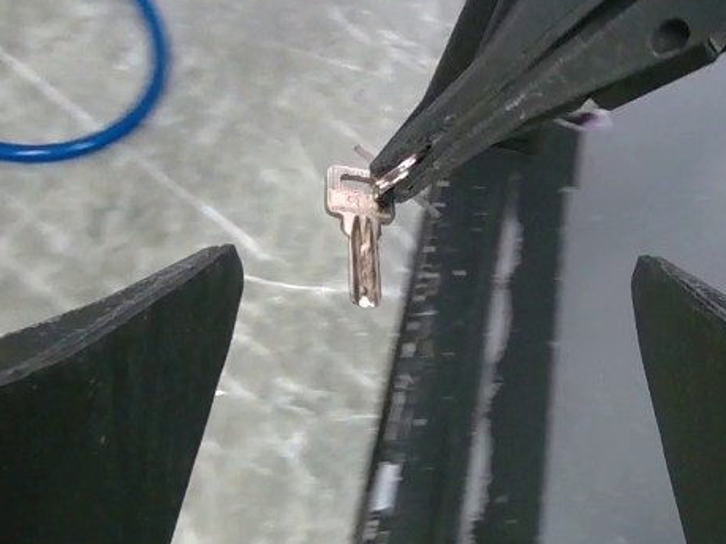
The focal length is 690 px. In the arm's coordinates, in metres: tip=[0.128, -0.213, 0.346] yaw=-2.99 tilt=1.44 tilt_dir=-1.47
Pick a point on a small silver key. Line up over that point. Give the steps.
Small silver key: pixel (364, 214)
Spot straight below the gripper: (274, 477)
Gap right in the picture ~ -0.013 m, after correcting for the viewing angle (in raw pixels, the point is right of the landing spot)
Gap up in the picture ~ 0.021 m
Picture right, in the arm's axes = (cos(yaw), sin(yaw)) = (cos(-2.99), sin(-2.99)) = (-0.989, -0.151)
Picture up, in the arm's axes = (-sin(yaw), cos(yaw)) = (0.151, -0.989)
Move = gap right * picture right + gap up * picture up = -0.013 * (-0.989, -0.151) + 0.021 * (0.151, -0.989) = (0.016, -0.019) m
Goal = tip + move = (0.128, -0.213) + (0.016, -0.019) = (0.144, -0.232) m
Length of the move = sqrt(0.016**2 + (-0.019)**2) = 0.025 m
Lined up before the move (within 0.02 m)? 0.025 >= 0.02, so no
